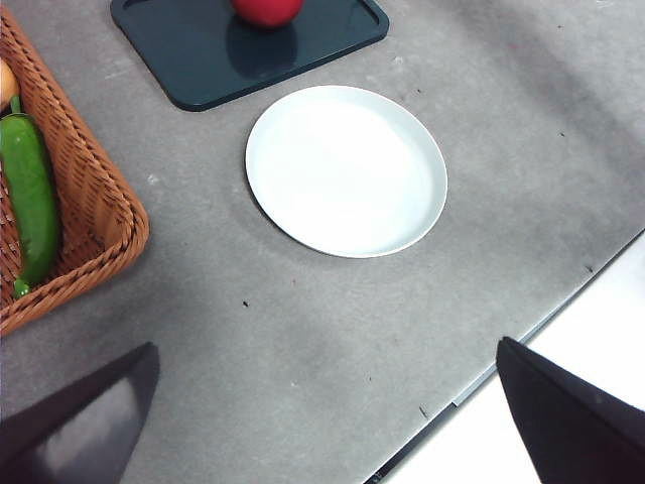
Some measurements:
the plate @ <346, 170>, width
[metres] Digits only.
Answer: 0.185
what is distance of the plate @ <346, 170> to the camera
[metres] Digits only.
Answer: 0.430
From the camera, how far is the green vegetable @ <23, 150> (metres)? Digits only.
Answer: 0.336
